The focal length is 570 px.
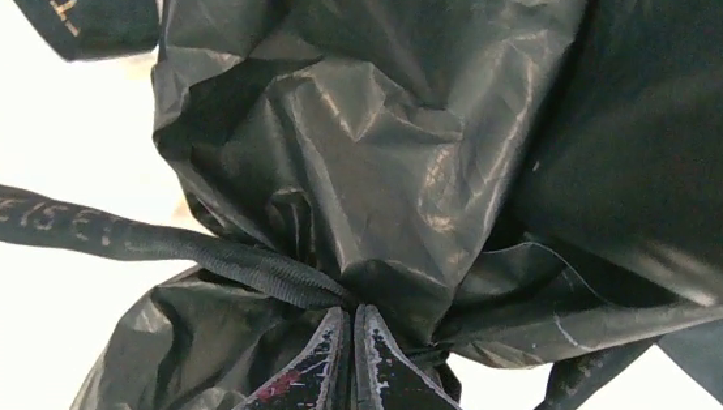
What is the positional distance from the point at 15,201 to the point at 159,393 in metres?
0.083

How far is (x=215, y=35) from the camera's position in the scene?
14.1 centimetres

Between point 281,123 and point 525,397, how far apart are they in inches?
5.00

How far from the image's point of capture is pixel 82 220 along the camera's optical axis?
7.59 inches

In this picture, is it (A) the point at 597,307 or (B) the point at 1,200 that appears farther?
(B) the point at 1,200

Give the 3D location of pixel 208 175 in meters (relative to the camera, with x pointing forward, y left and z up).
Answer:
(0.155, 0.042, 0.008)

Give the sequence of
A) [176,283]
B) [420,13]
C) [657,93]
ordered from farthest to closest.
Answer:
[176,283]
[420,13]
[657,93]

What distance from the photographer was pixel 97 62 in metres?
0.197

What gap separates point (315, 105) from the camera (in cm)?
14.0

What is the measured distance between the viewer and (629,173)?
11.3cm

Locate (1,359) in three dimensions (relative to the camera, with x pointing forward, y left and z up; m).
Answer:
(0.198, 0.128, -0.055)

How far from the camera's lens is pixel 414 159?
0.135 m

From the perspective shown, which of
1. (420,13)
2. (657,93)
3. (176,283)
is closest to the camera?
(657,93)

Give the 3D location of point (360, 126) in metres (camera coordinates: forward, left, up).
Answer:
(0.138, 0.000, 0.019)

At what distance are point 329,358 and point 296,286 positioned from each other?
4.6 centimetres

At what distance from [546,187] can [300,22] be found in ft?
0.233

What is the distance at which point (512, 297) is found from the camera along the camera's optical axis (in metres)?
0.141

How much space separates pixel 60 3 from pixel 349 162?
0.129 meters

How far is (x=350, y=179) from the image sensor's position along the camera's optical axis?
0.138 metres

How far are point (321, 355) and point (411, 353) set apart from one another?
47 mm

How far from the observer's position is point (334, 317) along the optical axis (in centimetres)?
13.1

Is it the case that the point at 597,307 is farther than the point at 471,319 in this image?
No

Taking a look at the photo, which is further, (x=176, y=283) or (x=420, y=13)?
(x=176, y=283)
